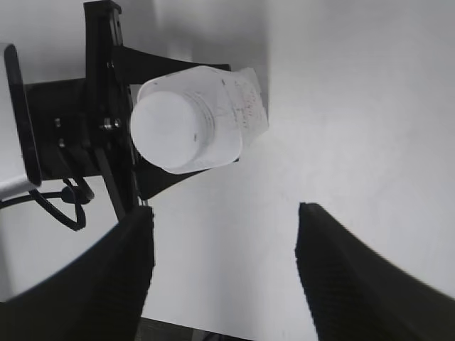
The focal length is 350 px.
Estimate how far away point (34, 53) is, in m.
0.327
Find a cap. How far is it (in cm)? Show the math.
Pixel: (168, 131)
Endpoints: (141, 99), (194, 158)
Apparent size = sqrt((194 - 141)^2 + (158 - 99)^2) = 79 px
Real size ≈ 3.8 cm
Distance from the camera = focal length * real size / apparent size = 350 * 3.8 / 79 = 16.8 cm
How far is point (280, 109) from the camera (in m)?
0.279
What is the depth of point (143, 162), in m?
0.238
